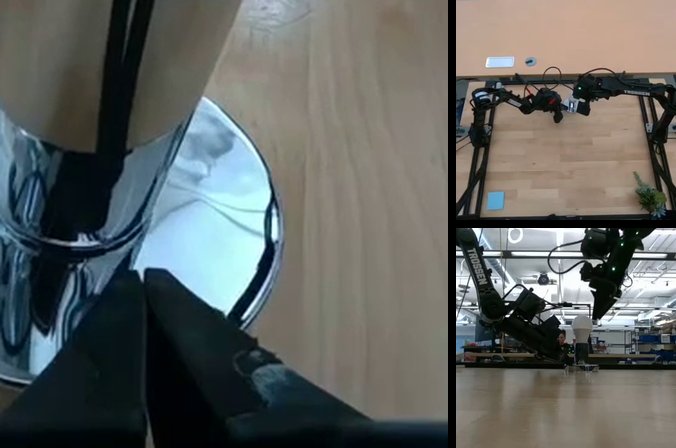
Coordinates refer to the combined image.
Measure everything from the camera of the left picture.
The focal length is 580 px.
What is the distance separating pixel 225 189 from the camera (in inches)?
5.63

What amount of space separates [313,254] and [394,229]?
0.122ft

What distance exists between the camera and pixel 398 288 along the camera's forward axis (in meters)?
0.216

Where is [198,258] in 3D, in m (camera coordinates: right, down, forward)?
(-0.006, 0.007, 0.131)

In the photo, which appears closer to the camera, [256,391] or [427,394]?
[256,391]

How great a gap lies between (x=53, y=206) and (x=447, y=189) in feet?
0.638

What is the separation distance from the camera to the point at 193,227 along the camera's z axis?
0.134 metres

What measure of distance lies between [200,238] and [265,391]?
0.229 feet

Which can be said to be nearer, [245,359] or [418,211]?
[245,359]

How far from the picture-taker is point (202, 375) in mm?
69

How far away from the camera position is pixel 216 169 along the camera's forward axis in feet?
0.478

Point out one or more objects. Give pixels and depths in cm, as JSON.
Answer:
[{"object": "socket", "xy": [112, 137], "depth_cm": 8.6}]

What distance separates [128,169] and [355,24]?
0.244 metres

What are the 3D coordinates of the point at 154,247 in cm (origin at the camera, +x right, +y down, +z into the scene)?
(-1.6, 0.5, 12.9)

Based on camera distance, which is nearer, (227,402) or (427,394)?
(227,402)

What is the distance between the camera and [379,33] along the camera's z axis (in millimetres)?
307

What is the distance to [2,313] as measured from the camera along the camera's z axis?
0.107 meters

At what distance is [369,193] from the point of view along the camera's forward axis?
0.239m
